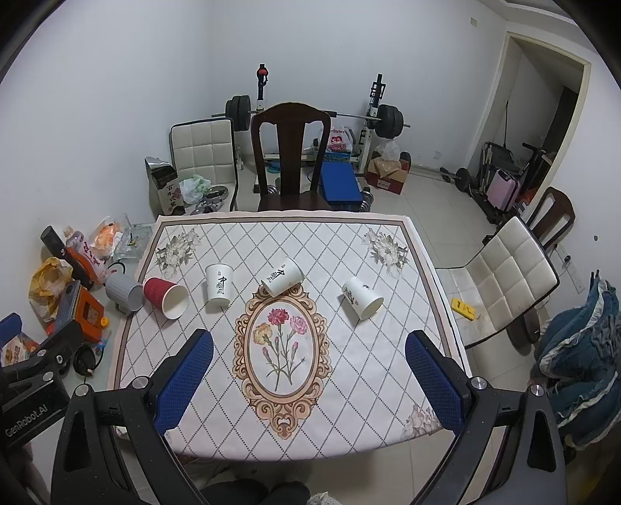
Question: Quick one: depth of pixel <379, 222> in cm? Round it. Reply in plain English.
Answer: Maybe 80 centimetres.

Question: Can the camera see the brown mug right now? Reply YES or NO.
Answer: NO

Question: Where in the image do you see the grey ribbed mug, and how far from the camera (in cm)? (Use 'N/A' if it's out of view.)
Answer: <124, 292>, 47 centimetres

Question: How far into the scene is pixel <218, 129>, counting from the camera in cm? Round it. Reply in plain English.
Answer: Somewhere near 117 centimetres.

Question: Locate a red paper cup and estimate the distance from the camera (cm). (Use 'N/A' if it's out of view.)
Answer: <166, 297>, 48 centimetres

